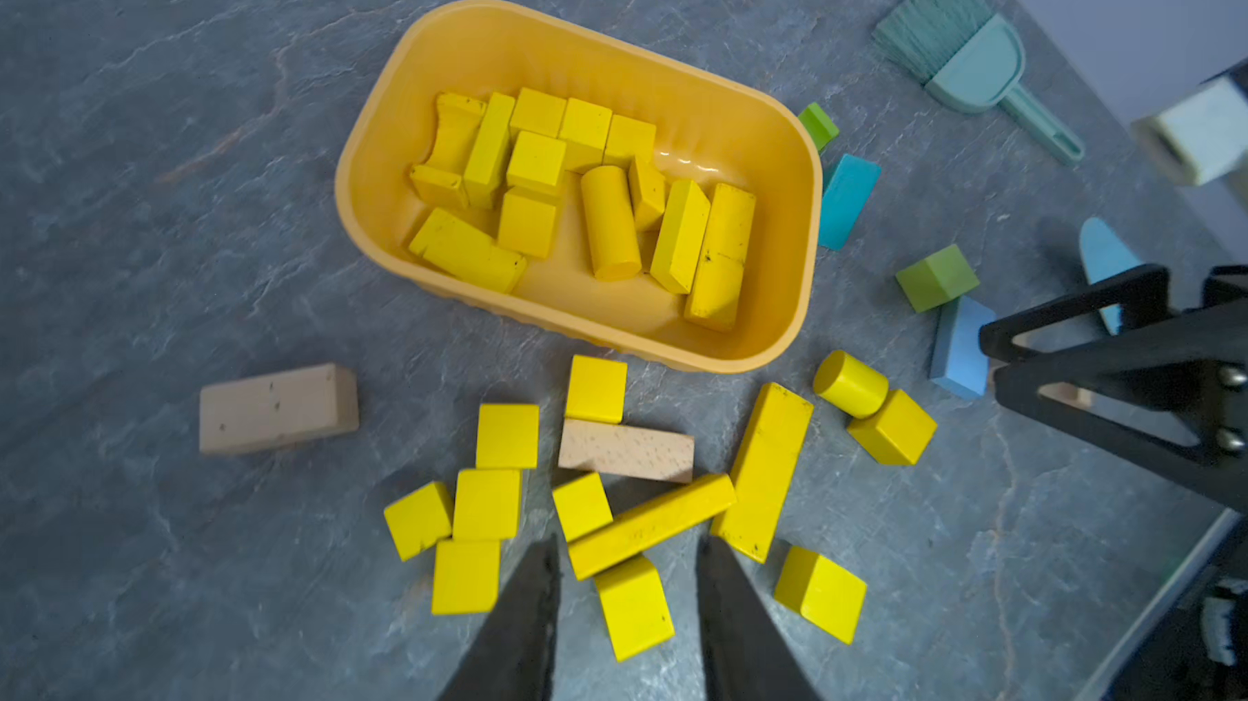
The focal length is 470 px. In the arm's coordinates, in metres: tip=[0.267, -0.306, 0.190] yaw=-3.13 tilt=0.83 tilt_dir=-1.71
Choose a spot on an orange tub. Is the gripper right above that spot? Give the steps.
Orange tub: at (480, 47)
Going straight down, the gripper lands at: (569, 519)
Offset right in the picture: about -0.064 m
Offset up in the picture: about 0.249 m
Picture right, in the arm's axes = (cos(yaw), sin(yaw)) = (cos(-3.13), sin(-3.13)) = (-1.000, -0.012)
Picture up, in the arm's axes = (-sin(yaw), cos(yaw)) = (0.012, -1.000)
Move = offset right * picture right + offset up * picture up = -0.064 * (-1.000, -0.012) + 0.249 * (0.012, -1.000) = (0.067, -0.248) m
New position = tip + move = (0.267, -0.306) + (0.067, -0.248) = (0.334, -0.554) m
Length of the move = sqrt(0.067^2 + (-0.248)^2) = 0.257 m
Lined up (within 0.02 m)? 0.257 >= 0.02, so no
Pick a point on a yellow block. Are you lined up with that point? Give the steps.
Yellow block: at (779, 420)
Going straight down, the gripper lands at: (569, 519)
Offset right in the picture: about 0.122 m
Offset up in the picture: about 0.048 m
Picture right, in the arm's axes = (cos(yaw), sin(yaw)) = (cos(-3.13), sin(-3.13)) = (-1.000, -0.012)
Picture up, in the arm's axes = (-sin(yaw), cos(yaw)) = (0.012, -1.000)
Move = offset right * picture right + offset up * picture up = 0.122 * (-1.000, -0.012) + 0.048 * (0.012, -1.000) = (-0.121, -0.049) m
New position = tip + move = (0.267, -0.306) + (-0.121, -0.049) = (0.146, -0.355) m
Length of the move = sqrt((-0.121)^2 + (-0.049)^2) = 0.131 m
Lined up (within 0.02 m)? 0.131 >= 0.02, so no
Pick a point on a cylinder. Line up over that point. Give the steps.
Cylinder: at (608, 213)
Going straight down, the gripper lands at: (569, 519)
Offset right in the picture: about 0.018 m
Offset up in the picture: about 0.158 m
Picture right, in the arm's axes = (cos(yaw), sin(yaw)) = (cos(-3.13), sin(-3.13)) = (-1.000, -0.012)
Picture up, in the arm's axes = (-sin(yaw), cos(yaw)) = (0.012, -1.000)
Move = offset right * picture right + offset up * picture up = 0.018 * (-1.000, -0.012) + 0.158 * (0.012, -1.000) = (-0.016, -0.158) m
New position = tip + move = (0.267, -0.306) + (-0.016, -0.158) = (0.251, -0.464) m
Length of the move = sqrt((-0.016)^2 + (-0.158)^2) = 0.159 m
Lined up to begin with (within 0.02 m)? 0.159 >= 0.02, so no
